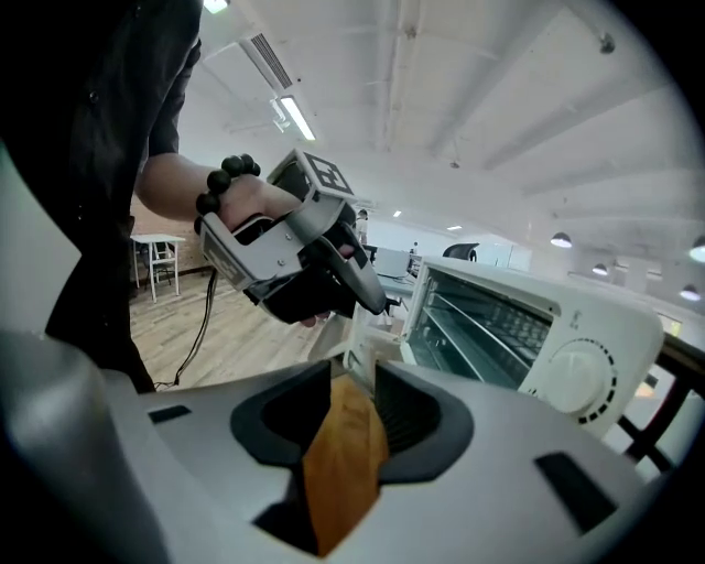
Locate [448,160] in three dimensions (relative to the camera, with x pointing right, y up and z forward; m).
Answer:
(2.258, 2.810, 3.112)

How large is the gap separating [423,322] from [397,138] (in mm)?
4043

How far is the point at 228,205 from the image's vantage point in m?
0.102

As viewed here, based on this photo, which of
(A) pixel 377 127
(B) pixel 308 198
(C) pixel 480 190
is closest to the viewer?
(B) pixel 308 198

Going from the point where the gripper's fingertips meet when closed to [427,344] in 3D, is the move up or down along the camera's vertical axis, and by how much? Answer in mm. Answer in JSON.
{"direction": "down", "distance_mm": 121}

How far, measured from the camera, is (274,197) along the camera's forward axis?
0.124m

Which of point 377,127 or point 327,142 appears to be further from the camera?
point 327,142

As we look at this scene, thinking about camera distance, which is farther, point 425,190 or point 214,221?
point 425,190

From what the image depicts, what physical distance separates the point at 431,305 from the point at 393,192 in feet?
13.041

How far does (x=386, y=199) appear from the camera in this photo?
3.734 meters

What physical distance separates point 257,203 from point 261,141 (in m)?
4.627

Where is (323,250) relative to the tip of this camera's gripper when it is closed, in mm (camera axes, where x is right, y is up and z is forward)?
(-19, 77, 33)

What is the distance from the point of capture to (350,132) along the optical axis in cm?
292.3

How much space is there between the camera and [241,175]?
0.363 feet

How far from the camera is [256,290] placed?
0.437ft

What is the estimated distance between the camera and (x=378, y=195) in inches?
146.79

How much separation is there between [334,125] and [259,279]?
13.659 feet

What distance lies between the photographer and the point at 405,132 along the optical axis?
263.3 cm

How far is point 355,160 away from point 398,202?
147.0 cm

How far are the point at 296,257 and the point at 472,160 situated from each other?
184.88 inches

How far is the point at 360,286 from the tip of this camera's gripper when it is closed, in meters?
0.066

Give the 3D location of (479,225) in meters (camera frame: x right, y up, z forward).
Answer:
(3.193, 1.362, 3.499)

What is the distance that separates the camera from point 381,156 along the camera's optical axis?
3.407m

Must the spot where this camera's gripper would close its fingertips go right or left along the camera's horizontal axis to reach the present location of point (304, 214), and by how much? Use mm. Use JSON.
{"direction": "left", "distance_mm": 29}

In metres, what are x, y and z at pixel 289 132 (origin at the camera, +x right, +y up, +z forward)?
(-1.492, 3.419, 2.991)

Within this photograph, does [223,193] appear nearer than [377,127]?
Yes

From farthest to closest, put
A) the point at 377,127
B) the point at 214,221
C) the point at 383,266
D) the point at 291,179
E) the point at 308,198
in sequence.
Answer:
the point at 377,127
the point at 383,266
the point at 291,179
the point at 308,198
the point at 214,221
